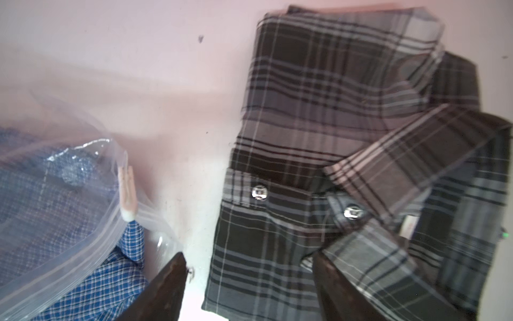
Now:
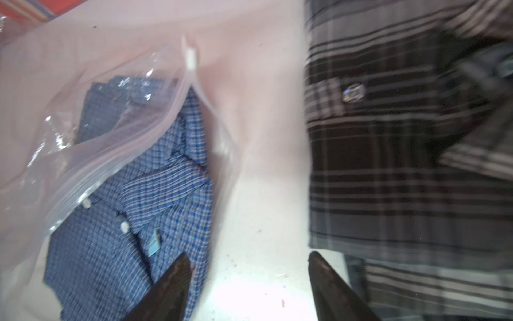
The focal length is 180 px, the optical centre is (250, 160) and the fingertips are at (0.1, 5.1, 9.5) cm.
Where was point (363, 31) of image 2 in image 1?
[278, 144]
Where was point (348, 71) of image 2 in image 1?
[260, 171]
